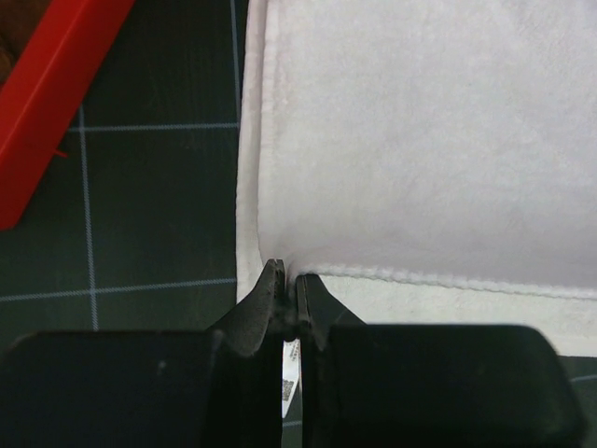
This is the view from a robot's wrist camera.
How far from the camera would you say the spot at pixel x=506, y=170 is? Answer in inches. 10.6 inches
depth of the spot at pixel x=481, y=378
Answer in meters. 0.031 meters
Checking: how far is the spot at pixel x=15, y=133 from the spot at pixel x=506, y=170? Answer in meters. 0.300 meters
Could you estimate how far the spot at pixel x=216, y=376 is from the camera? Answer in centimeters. 3.6 centimeters
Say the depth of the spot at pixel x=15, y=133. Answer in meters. 0.165 meters
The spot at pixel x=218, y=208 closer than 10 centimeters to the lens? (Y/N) N
